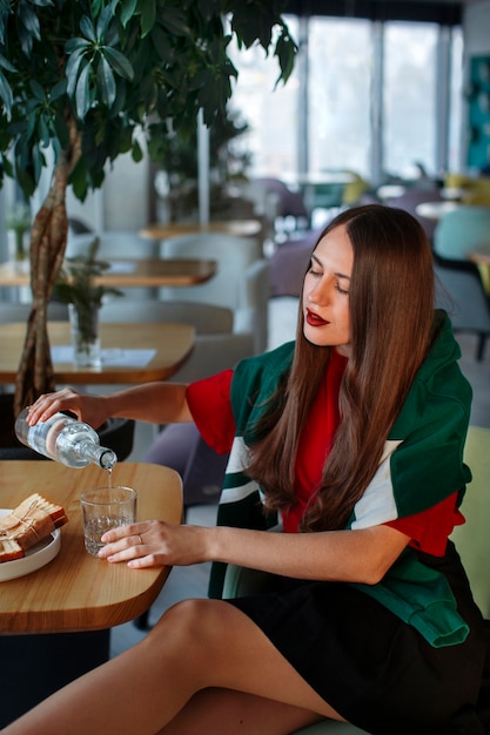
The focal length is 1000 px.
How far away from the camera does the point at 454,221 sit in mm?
6715

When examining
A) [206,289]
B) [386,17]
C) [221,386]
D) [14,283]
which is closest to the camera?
[221,386]

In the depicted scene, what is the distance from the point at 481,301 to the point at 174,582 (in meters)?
3.15

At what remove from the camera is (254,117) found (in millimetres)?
14297

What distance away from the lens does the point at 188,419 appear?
2045 millimetres

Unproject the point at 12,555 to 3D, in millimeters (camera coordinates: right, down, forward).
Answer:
(-329, 266, 1406)

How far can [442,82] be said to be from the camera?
50.6 ft

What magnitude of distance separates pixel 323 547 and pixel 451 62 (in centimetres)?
1510

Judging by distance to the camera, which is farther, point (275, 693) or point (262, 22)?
point (262, 22)

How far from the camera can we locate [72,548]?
151cm

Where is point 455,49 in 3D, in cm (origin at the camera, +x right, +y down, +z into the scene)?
(326, -493, 1545)

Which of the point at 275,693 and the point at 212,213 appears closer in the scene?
the point at 275,693

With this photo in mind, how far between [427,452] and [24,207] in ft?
15.1

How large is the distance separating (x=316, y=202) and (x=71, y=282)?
1133 centimetres

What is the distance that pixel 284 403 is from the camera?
1.88 m

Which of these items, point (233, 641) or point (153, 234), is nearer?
point (233, 641)

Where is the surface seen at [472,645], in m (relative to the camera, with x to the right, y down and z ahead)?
(0.37, 0.45, 1.60)

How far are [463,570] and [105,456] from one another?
0.67 metres

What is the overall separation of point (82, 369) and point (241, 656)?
1.43 meters

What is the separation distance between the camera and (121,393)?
6.57 feet

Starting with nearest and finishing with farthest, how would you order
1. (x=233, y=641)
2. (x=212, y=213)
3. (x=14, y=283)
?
(x=233, y=641), (x=14, y=283), (x=212, y=213)

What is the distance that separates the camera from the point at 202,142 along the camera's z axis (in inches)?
287

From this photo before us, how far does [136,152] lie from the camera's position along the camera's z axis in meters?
2.48
